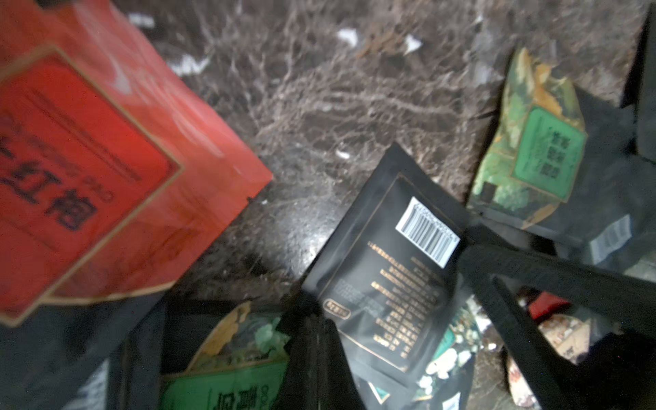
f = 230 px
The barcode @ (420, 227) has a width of seventeen millimetres.
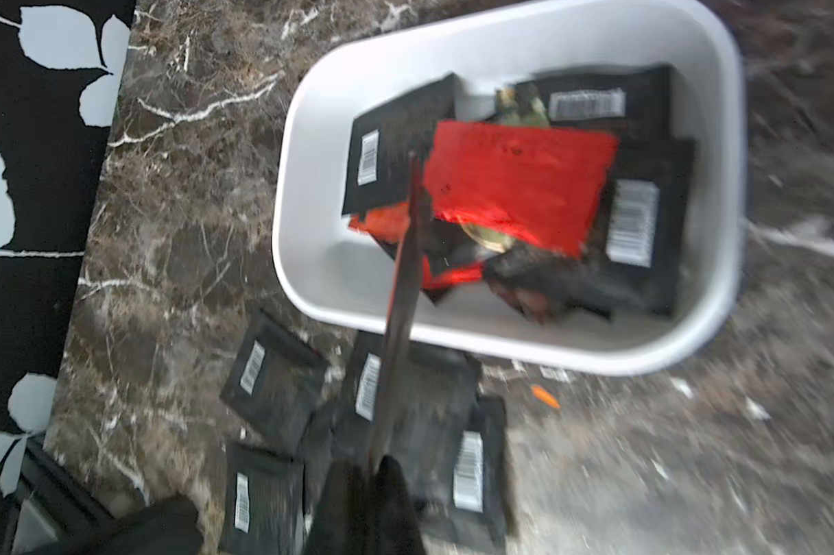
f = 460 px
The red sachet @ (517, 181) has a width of fifty-one millimetres.
